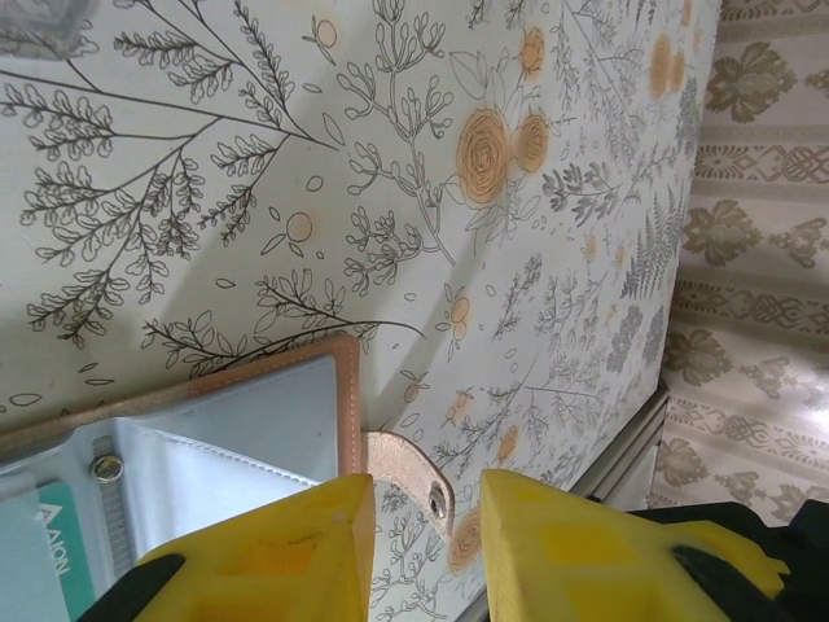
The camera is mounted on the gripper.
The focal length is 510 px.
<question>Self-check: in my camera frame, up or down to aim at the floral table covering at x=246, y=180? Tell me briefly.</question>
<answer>Should be up.</answer>
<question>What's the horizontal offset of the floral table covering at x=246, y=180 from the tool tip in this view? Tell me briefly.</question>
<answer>That's 4.8 centimetres to the left.</answer>
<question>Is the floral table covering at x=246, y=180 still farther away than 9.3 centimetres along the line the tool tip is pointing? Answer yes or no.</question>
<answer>no</answer>
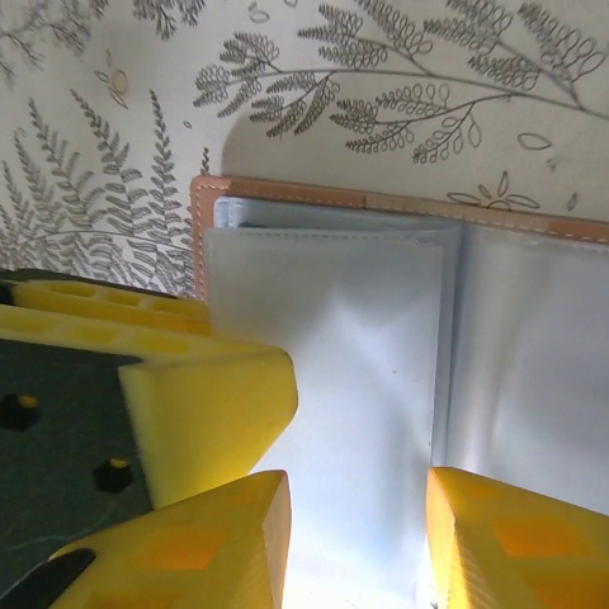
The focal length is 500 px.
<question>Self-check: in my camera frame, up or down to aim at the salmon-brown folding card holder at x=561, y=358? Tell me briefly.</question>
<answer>Should be up.</answer>
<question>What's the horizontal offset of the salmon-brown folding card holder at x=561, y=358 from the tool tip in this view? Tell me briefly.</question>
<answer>That's 4.3 centimetres to the right.</answer>
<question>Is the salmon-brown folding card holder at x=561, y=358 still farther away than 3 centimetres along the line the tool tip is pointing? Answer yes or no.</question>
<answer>no</answer>
